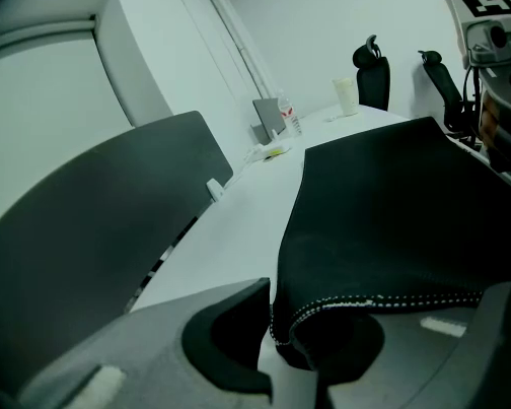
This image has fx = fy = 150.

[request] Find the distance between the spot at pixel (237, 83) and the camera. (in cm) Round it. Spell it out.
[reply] eighty-eight centimetres
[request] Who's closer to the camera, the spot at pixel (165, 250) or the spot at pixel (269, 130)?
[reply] the spot at pixel (165, 250)
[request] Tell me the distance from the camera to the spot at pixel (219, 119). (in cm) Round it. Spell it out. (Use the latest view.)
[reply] sixty-five centimetres
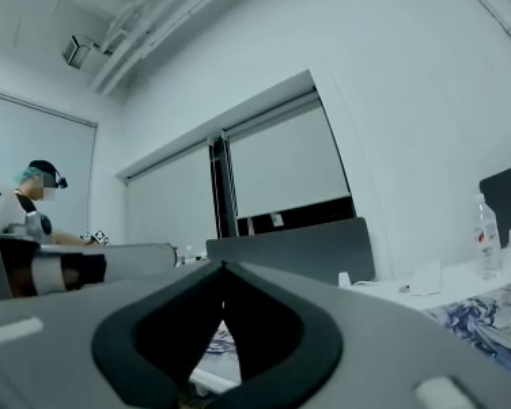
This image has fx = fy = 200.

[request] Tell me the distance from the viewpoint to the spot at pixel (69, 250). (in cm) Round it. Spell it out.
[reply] nine centimetres
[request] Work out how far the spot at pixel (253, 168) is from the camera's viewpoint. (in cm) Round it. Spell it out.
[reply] one hundred thirty centimetres
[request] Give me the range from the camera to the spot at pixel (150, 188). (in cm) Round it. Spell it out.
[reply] one hundred seventy-eight centimetres
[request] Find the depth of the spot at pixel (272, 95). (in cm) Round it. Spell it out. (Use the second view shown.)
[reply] one hundred ten centimetres
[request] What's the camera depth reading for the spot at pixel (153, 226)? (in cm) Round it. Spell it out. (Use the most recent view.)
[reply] one hundred seventy-two centimetres
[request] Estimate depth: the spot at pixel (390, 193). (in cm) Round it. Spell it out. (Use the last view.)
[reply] seventy-seven centimetres
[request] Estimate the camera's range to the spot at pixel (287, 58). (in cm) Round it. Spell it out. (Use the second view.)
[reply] ninety-eight centimetres
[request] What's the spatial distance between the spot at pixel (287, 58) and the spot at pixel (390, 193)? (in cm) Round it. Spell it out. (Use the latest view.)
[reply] eighty-eight centimetres
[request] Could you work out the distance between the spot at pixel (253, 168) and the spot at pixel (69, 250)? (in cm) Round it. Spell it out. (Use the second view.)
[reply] one hundred twenty-four centimetres
